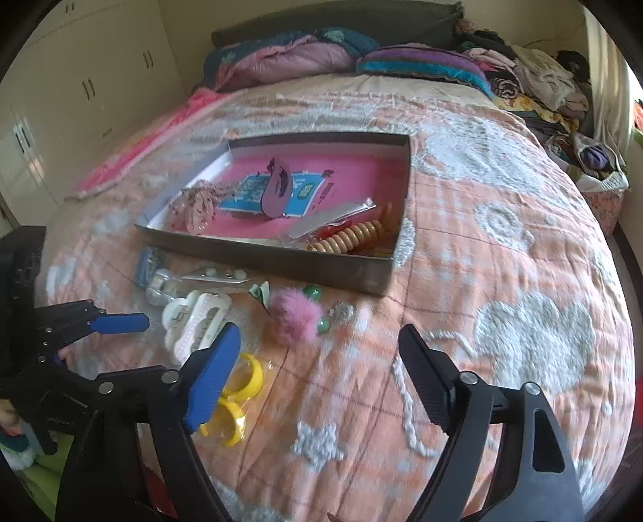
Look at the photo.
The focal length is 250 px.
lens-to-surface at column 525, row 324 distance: 14 cm.
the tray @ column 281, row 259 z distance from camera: 18 cm.
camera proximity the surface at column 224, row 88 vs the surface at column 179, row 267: The surface at column 179, row 267.
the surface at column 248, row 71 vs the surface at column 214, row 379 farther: The surface at column 248, row 71.
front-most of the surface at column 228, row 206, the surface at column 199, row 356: The surface at column 199, row 356.
